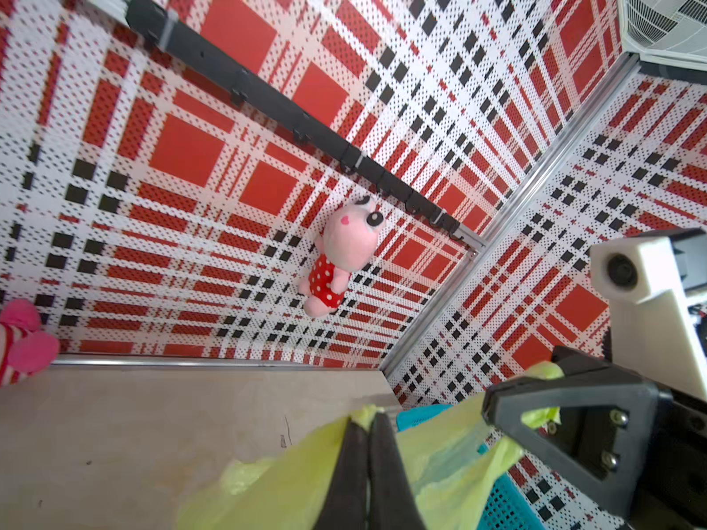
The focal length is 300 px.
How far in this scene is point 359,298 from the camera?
73.0 centimetres

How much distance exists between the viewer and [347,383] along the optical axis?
29.85 inches

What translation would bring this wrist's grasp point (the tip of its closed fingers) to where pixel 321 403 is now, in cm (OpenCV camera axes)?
(-7.4, 23.6, 56.6)

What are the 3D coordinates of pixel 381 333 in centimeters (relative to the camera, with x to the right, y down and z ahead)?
(8.2, 18.3, 84.7)

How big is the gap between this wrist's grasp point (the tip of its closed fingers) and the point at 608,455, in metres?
0.15

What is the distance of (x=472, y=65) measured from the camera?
1.584ft

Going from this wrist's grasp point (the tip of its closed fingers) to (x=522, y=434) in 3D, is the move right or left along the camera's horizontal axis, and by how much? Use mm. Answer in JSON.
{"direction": "right", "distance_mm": 84}

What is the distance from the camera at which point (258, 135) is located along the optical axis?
413 millimetres

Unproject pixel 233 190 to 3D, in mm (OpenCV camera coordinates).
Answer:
(-176, -103, 447)

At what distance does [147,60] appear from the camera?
32.2 cm

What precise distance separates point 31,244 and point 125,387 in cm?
22.1

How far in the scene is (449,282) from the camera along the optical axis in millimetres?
826

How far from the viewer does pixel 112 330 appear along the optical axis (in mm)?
508

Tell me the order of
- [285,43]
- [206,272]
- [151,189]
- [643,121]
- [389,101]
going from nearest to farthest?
[285,43] → [151,189] → [389,101] → [206,272] → [643,121]

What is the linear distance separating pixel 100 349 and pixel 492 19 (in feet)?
2.64

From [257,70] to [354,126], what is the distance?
152 mm

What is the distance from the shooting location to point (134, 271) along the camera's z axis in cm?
46.3

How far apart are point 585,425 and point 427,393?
71.9cm

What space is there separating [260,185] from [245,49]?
6.49 inches

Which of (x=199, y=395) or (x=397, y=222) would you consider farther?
(x=397, y=222)

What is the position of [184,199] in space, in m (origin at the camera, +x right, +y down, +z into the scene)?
(-0.236, -0.086, 0.428)

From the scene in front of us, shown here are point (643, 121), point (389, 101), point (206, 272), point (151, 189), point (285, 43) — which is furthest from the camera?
point (643, 121)

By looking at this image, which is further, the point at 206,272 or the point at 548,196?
the point at 548,196

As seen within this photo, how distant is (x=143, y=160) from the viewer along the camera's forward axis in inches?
14.94

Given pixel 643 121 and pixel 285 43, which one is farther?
pixel 643 121

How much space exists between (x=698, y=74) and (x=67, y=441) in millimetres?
1189

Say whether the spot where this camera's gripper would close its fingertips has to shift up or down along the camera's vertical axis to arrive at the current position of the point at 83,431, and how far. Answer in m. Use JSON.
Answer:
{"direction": "down", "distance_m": 0.151}
